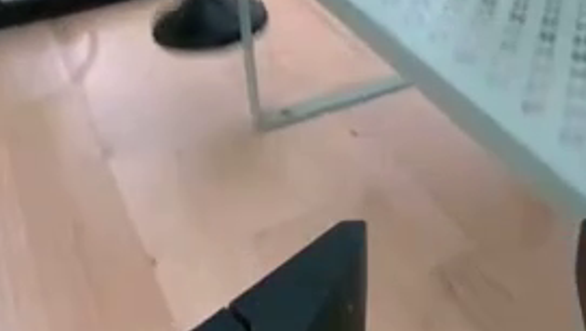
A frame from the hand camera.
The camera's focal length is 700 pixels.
The picture puts the surface at (176, 46) at a depth of 0.52m.
In this image, the depth of the surface at (148, 37) is roughly 0.53m.
The z-distance from the camera to the surface at (91, 306) is 0.33m.
Looking through the camera, the surface at (312, 232) is about 0.35m away.
The distance from the surface at (312, 232) to the surface at (565, 102) is 0.19m.
From the look of it, the surface at (305, 46) is 0.50m from the camera.
